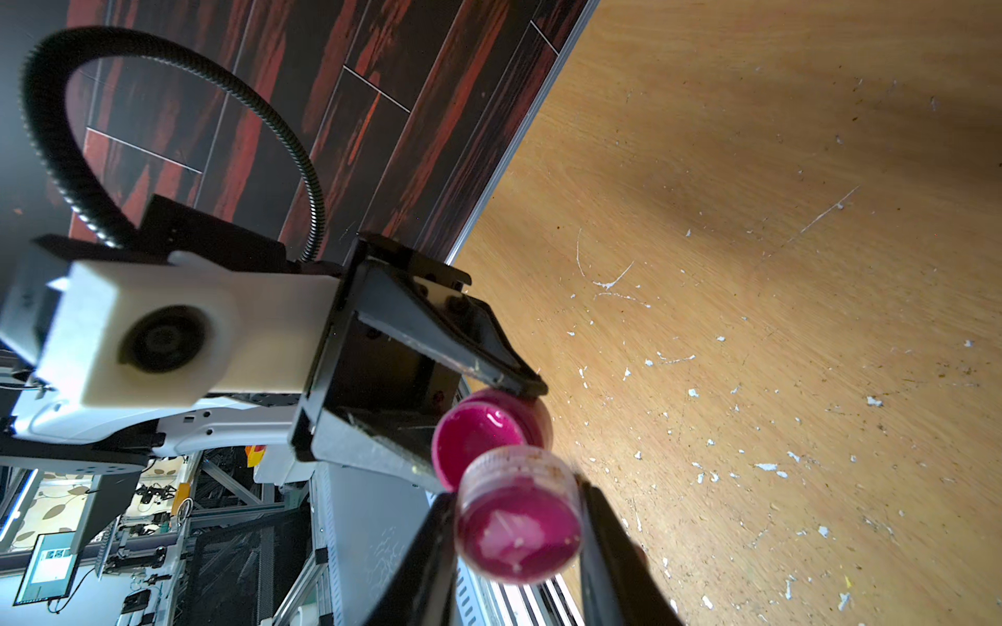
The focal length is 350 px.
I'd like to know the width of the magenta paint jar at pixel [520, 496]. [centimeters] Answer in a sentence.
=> The span of the magenta paint jar at pixel [520, 496] from edge to edge is 2.9 cm.
